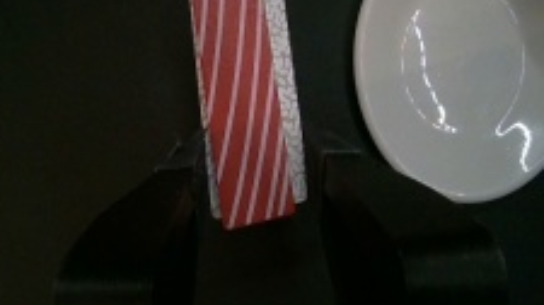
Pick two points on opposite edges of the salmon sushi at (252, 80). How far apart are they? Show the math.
Real size ≈ 3.4 cm
Endpoints: (199, 86), (293, 76)
Size in pixels = sqrt((293 - 199)^2 + (86 - 76)^2) = 95 px
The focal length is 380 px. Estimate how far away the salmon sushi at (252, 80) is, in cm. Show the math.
Distance = focal length * real size / size in pixels = 380 * 3.4 / 95 = 13.6 cm
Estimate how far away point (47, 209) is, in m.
0.194
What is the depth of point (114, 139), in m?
0.193
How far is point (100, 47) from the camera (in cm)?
19.6
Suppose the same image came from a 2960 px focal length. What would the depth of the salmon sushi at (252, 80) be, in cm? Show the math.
Distance = focal length * real size / size in pixels = 2960 * 3.4 / 95 = 105.9 cm
